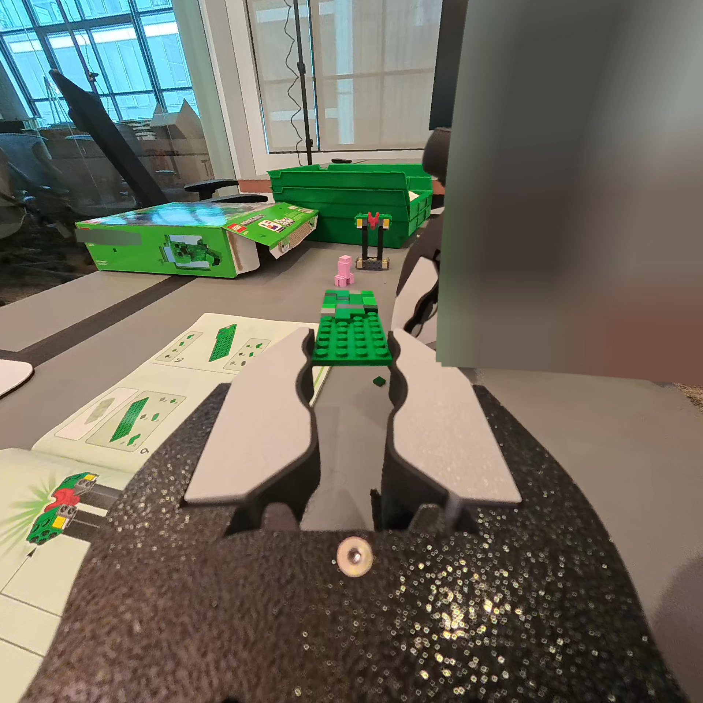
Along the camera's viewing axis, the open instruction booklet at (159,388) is 9.9 in out.
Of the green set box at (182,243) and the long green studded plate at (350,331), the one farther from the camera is the green set box.
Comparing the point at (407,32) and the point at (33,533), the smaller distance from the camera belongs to the point at (33,533).
